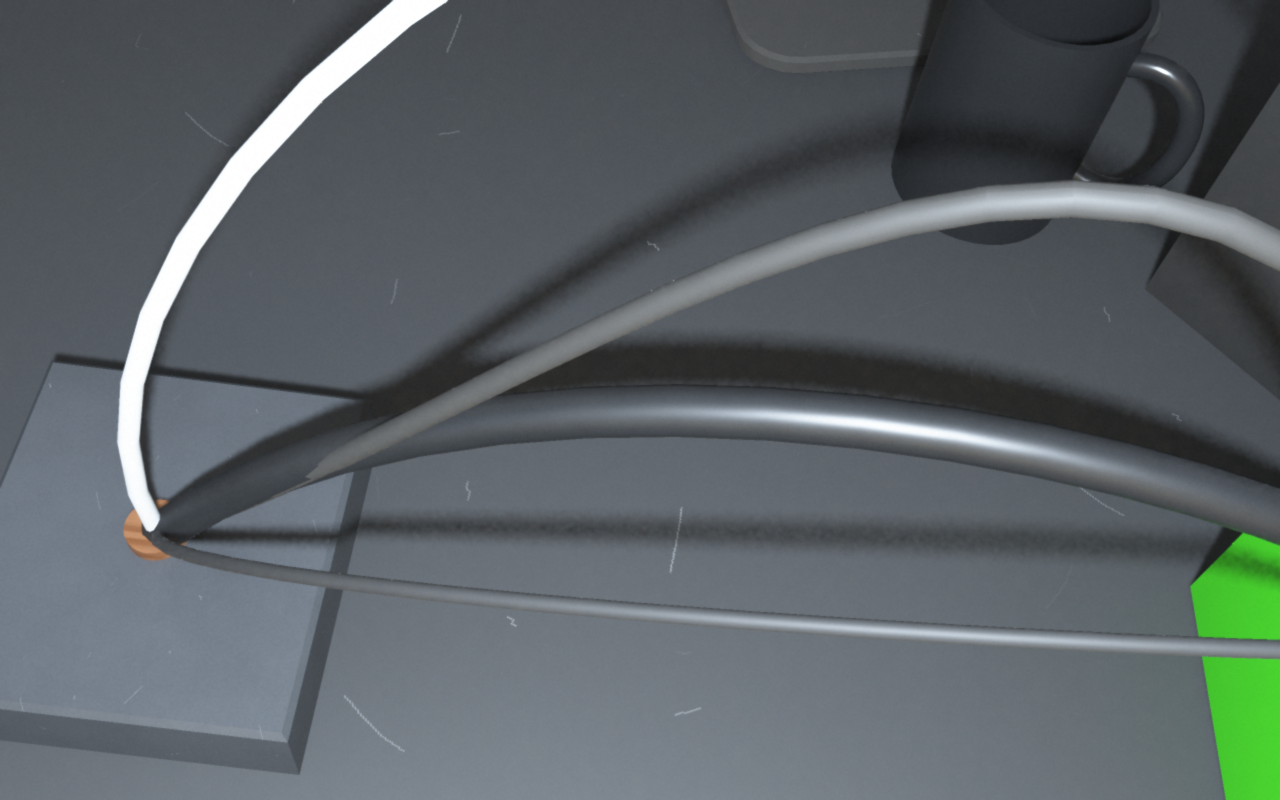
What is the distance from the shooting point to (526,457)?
0.488 metres

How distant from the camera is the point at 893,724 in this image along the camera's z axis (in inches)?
17.45

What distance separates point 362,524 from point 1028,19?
0.346 metres

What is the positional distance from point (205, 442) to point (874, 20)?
1.230ft

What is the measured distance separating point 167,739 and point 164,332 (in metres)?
0.172

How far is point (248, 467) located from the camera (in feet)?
1.255

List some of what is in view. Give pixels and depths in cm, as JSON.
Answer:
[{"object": "mug", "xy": [1032, 100], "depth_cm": 50.2}]

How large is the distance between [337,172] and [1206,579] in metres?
0.377

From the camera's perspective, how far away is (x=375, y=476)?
1.566 feet

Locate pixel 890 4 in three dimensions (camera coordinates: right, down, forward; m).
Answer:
(0.121, -0.191, 0.638)

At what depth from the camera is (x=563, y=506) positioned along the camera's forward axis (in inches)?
18.81

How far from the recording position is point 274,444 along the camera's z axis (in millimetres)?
442

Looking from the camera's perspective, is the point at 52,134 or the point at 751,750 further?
the point at 52,134

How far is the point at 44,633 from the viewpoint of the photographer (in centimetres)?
39.8

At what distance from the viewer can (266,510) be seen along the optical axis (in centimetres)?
42.8

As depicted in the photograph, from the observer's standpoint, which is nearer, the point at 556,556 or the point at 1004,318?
the point at 556,556

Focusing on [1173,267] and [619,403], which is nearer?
[619,403]

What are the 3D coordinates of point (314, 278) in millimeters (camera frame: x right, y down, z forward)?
(-130, -48, 525)
